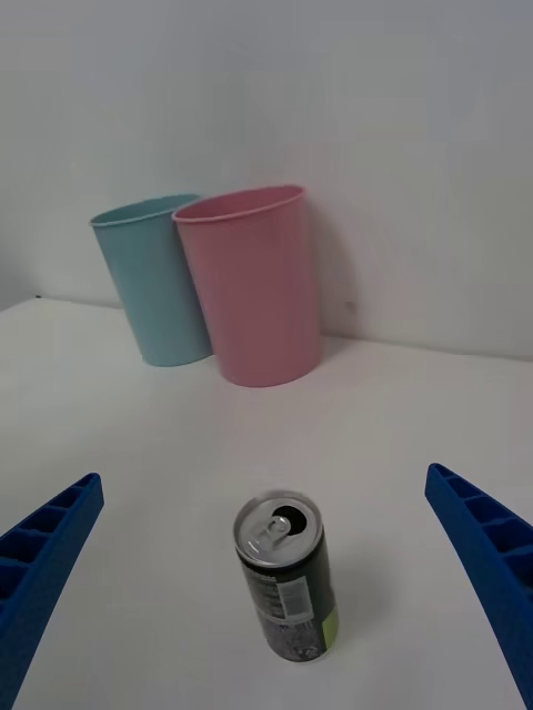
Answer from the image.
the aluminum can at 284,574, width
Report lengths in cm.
4.8
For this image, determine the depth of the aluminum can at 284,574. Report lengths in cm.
23.1
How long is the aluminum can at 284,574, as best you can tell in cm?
11.0
